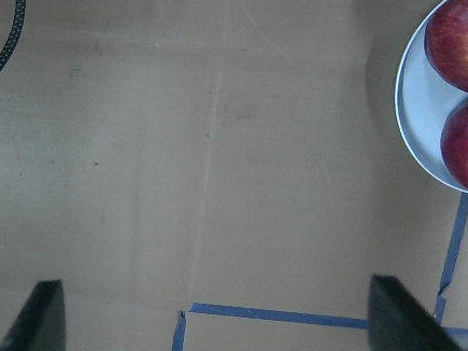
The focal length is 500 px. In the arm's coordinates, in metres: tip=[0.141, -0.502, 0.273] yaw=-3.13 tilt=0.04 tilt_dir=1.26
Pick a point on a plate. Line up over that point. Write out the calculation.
Plate: pixel (424, 98)
Where the gripper would land: (196, 134)
Error right in the image ≈ 0.193 m
Error up in the image ≈ 0.029 m
Image right, in the arm's axes = (cos(yaw), sin(yaw)) = (cos(-3.13), sin(-3.13)) = (-1.000, -0.012)
Image up, in the arm's axes = (-sin(yaw), cos(yaw)) = (0.012, -1.000)
Move = error right × image right + error up × image up = 0.193 × (-1.000, -0.012) + 0.029 × (0.012, -1.000) = (-0.193, -0.031) m
New position = tip + move = (0.141, -0.502) + (-0.193, -0.031) = (-0.052, -0.533) m
Distance to move = √((-0.193)² + (-0.031)²) = 0.195 m
Lined up to begin with (within 0.02 m)? 0.195 ≥ 0.02, so no
